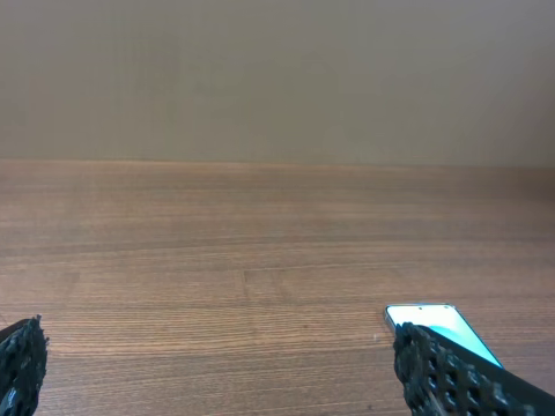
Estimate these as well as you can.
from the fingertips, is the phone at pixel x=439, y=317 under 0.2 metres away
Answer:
No
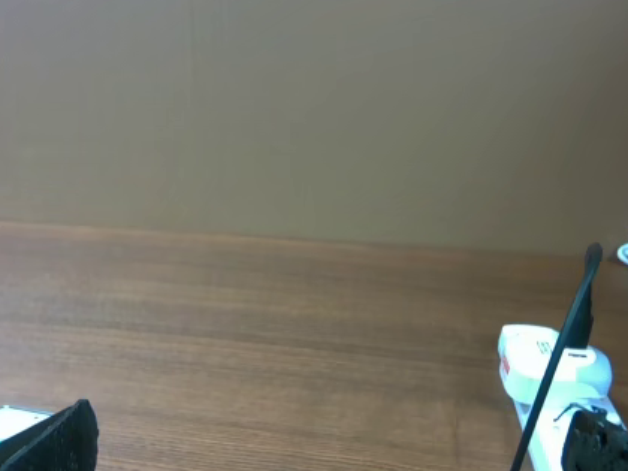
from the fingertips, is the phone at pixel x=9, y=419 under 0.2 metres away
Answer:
No
